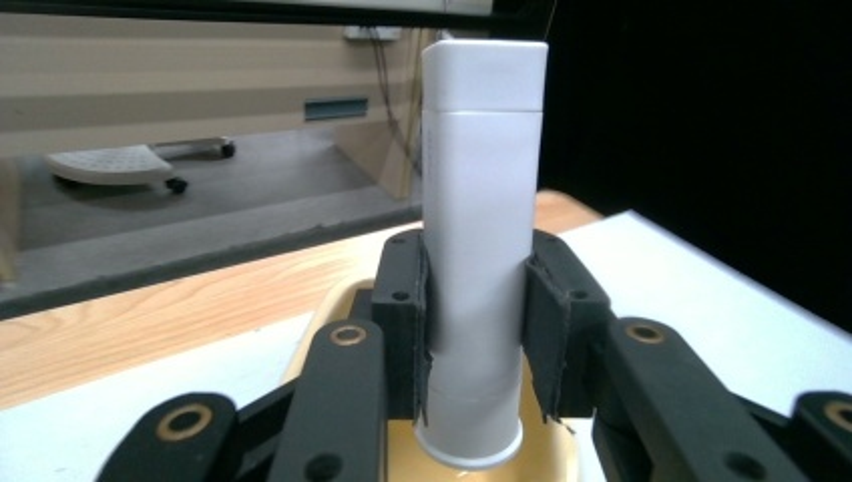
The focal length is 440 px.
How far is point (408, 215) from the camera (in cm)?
160.4
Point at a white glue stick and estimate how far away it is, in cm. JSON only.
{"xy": [483, 75], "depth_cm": 7.9}
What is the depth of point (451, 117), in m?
0.081
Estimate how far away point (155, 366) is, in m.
0.243
